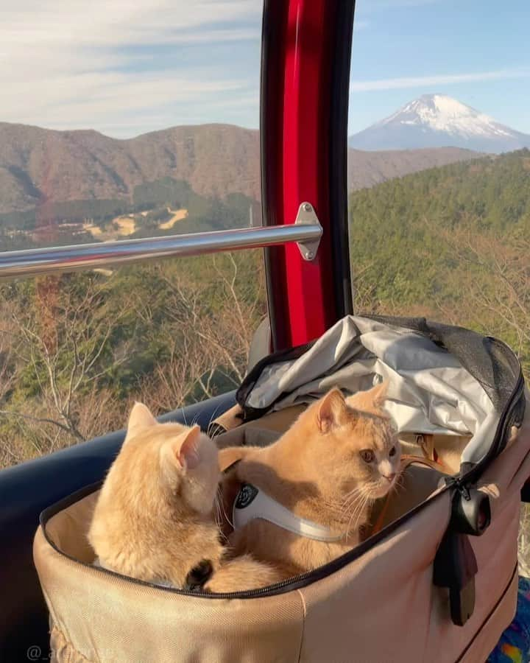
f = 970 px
1. Do you know how wide the orange tabby cat at pixel (317, 479) is?
A. 0.224 m B. 0.146 m C. 0.344 m
B
2. What depth would a depth sensor at the camera report for the white cat harness at pixel (274, 514)?
A. 1.120 m B. 4.118 m C. 2.148 m
A
